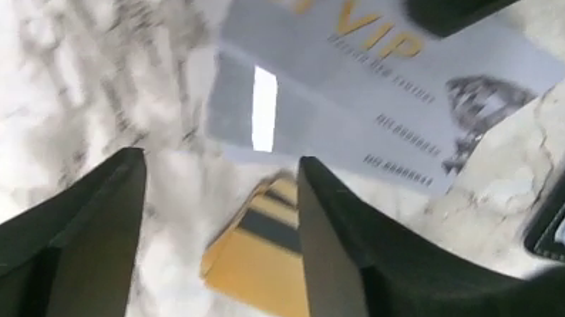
**In standard image coordinates, where y grows downward, which of the pale grey-blue credit card at pixel (379, 73) or the gold-tan card at pixel (265, 250) has the smaller y value?**
the pale grey-blue credit card

**Scanning the image left to right, which of the gold-tan card at pixel (265, 250) or the pale grey-blue credit card at pixel (379, 73) would the arm reach last?**
the pale grey-blue credit card

**To widen the gap between the pale grey-blue credit card at pixel (379, 73) and the gold-tan card at pixel (265, 250), which way in the picture should the pale grey-blue credit card at pixel (379, 73) be slid, right or left?**
right

